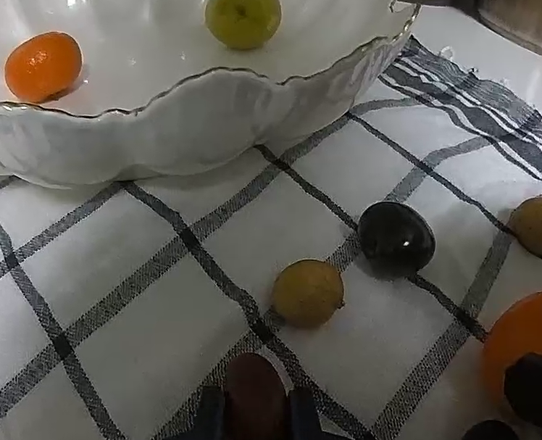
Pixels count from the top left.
quick q: the green fruit at (243,13) under 20 cm from the cam?
a. Yes
b. No
b. No
quick q: the dark red fruit at (257,407) under 6 cm from the cam?
a. Yes
b. No
b. No
quick q: the black plum at (395,240) under 9 cm from the cam?
a. No
b. Yes
a. No
quick q: the white scalloped bowl at (188,106) under 20 cm from the cam?
a. Yes
b. No
a. Yes
quick q: the spot at (32,122) under 20 cm from the cam?
a. Yes
b. No
a. Yes
